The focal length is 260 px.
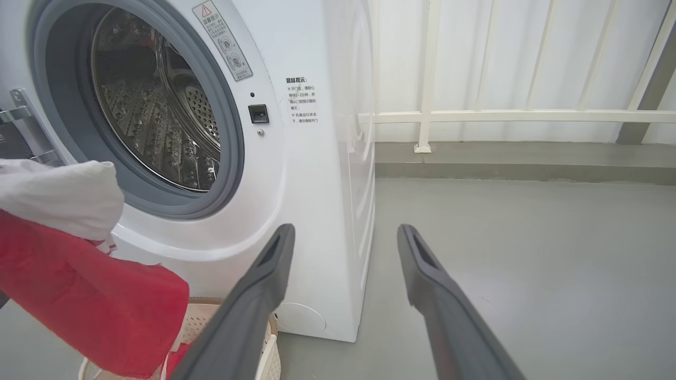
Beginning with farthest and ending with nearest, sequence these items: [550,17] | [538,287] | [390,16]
[390,16] > [550,17] > [538,287]

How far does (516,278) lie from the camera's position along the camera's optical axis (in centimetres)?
65.7

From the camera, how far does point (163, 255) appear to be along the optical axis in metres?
0.495

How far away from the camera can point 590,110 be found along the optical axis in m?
1.029

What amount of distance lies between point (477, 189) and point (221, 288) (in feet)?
3.236

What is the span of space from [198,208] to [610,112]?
4.990 ft

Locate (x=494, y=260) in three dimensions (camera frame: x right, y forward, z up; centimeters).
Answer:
(43.8, 71.3, -13.8)

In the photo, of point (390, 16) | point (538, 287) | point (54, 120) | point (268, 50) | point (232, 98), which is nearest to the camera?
point (268, 50)

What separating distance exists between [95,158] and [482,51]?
4.290ft

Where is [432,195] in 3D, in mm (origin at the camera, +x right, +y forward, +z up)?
(380, 1031, 63)

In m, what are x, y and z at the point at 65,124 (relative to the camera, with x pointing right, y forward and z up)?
(-0.434, 0.400, 0.139)

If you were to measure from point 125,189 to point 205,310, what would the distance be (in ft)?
0.878

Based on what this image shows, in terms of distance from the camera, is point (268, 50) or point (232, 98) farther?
point (232, 98)

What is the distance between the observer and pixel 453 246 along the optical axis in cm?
78.0

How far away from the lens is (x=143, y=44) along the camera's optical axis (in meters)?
0.602

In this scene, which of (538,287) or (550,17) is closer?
(538,287)

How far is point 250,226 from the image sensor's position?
422 mm

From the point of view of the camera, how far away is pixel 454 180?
1.120 metres

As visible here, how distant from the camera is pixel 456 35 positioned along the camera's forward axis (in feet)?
3.392

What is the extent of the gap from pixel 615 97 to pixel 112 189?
166.1 centimetres

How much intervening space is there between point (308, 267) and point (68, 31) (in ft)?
1.579

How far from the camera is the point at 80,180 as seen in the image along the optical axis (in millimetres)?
228

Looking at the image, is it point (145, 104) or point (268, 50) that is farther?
point (145, 104)
